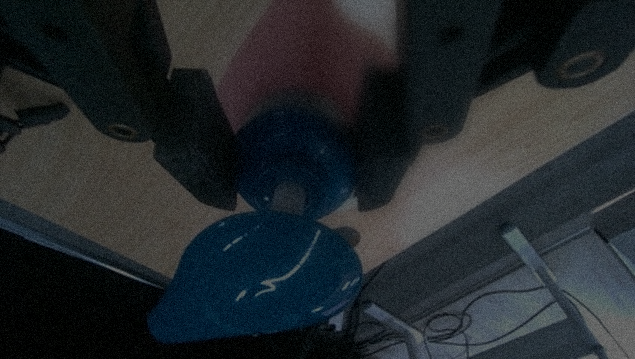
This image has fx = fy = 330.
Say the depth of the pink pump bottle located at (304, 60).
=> about 3.9 inches
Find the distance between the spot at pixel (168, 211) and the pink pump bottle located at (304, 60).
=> about 15.3 inches
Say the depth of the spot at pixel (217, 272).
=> about 2.2 inches
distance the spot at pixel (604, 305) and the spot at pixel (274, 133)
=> about 93.7 inches
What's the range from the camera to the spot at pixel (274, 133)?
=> about 3.3 inches
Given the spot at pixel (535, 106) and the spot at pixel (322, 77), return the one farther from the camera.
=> the spot at pixel (535, 106)
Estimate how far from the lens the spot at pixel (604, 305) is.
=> about 68.6 inches
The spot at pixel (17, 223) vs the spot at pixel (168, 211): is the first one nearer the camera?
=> no
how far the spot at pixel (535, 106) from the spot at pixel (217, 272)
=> about 16.1 inches
